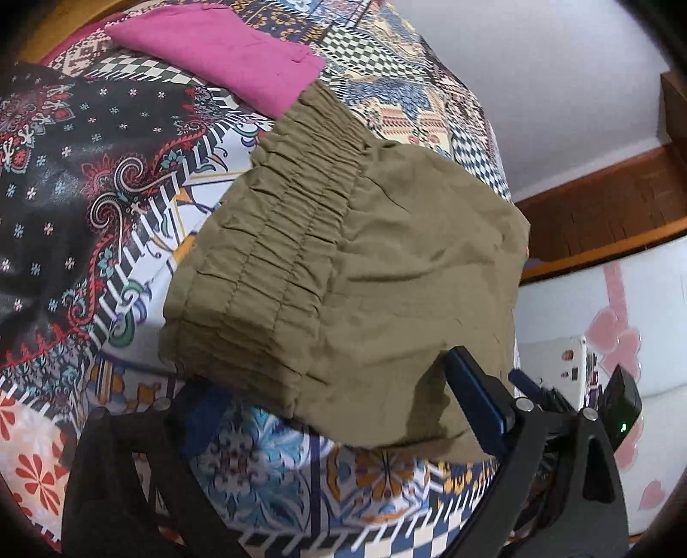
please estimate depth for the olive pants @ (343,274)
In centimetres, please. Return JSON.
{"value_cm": 11.7}
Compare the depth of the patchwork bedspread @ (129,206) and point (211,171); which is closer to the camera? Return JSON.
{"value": "patchwork bedspread @ (129,206)"}
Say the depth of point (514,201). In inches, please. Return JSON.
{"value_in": 78.8}
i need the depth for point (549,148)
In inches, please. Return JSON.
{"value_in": 54.6}
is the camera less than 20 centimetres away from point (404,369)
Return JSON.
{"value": true}
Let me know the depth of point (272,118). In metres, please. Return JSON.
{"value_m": 0.196}
